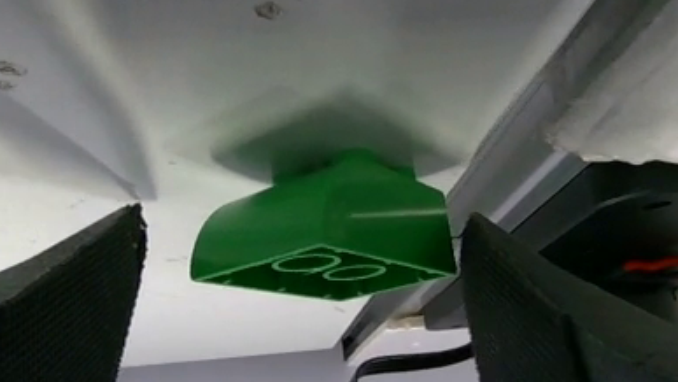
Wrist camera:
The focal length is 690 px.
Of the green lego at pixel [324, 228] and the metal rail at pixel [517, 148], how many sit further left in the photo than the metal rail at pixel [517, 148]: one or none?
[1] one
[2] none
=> 1
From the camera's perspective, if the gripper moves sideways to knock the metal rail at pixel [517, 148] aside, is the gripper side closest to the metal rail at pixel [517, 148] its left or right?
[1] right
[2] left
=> 1
